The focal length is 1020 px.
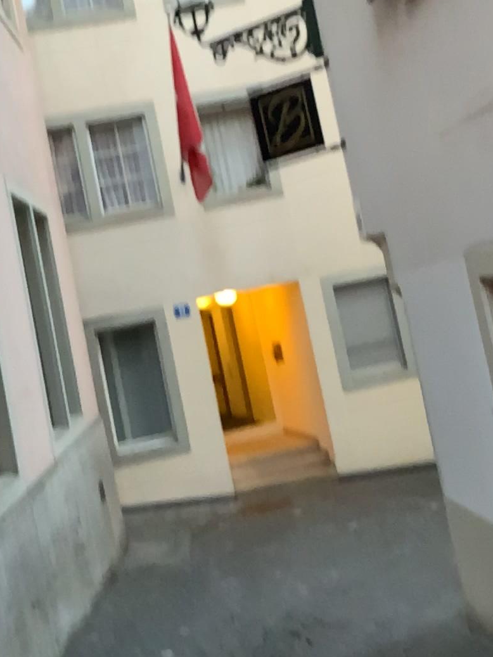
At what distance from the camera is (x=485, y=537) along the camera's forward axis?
5.06m

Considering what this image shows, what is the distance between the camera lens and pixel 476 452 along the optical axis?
506 cm

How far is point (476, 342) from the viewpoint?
4762 millimetres

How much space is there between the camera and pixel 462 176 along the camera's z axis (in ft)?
14.7

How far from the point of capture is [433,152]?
15.8ft
